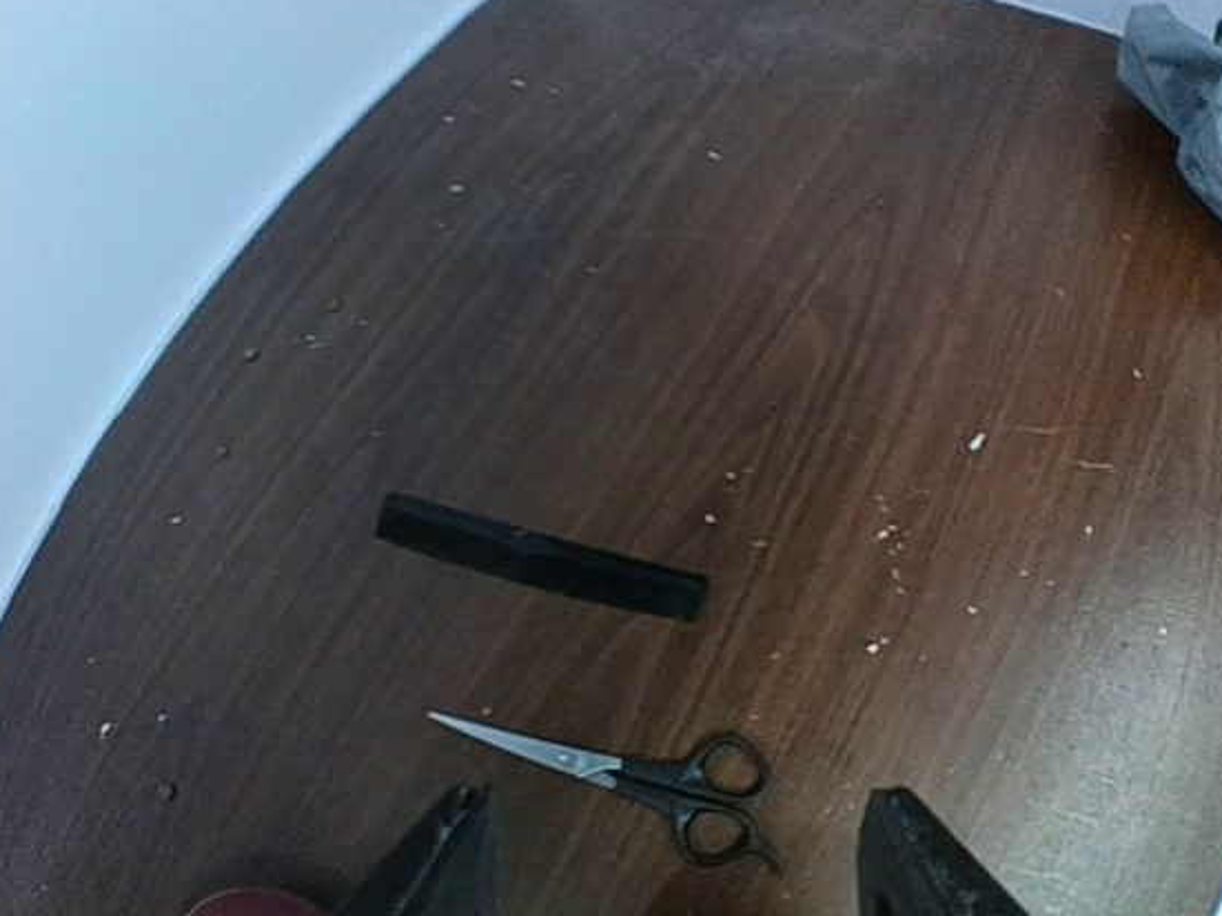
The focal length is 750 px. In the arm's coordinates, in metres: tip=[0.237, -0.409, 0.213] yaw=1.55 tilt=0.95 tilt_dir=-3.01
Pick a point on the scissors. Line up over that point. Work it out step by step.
Scissors: pixel (704, 808)
Spot straight below the gripper: (779, 825)
Offset right in the image ≈ -0.029 m
Offset up in the image ≈ 0.006 m
Image right, in the arm's axes = (cos(yaw), sin(yaw)) = (cos(1.55), sin(1.55)) = (0.021, 1.000)
Image up, in the arm's axes = (-sin(yaw), cos(yaw)) = (-1.000, 0.021)
Move = offset right * image right + offset up * image up = -0.029 * (0.021, 1.000) + 0.006 * (-1.000, 0.021) = (-0.007, -0.029) m
New position = tip + move = (0.237, -0.409) + (-0.007, -0.029) = (0.230, -0.438) m
Length of the move = sqrt((-0.007)^2 + (-0.029)^2) = 0.030 m
Lined up before the move (within 0.02 m)? 0.030 >= 0.02, so no
